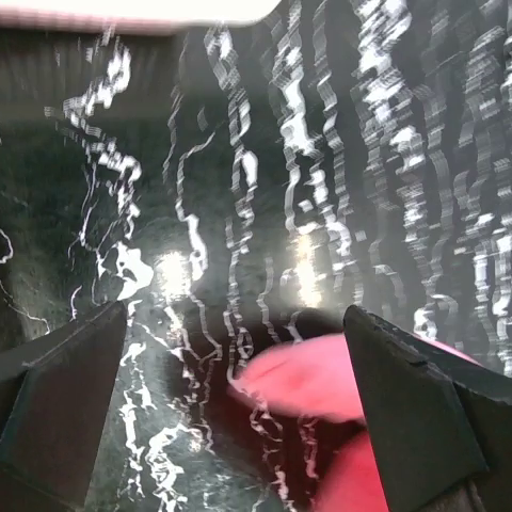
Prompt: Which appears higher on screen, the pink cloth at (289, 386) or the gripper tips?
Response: The gripper tips.

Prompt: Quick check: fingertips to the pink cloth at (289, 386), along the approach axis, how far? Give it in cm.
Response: About 7.4 cm.

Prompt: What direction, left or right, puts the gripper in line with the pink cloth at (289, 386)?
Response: Right.

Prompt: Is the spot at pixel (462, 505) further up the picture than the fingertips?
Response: No.

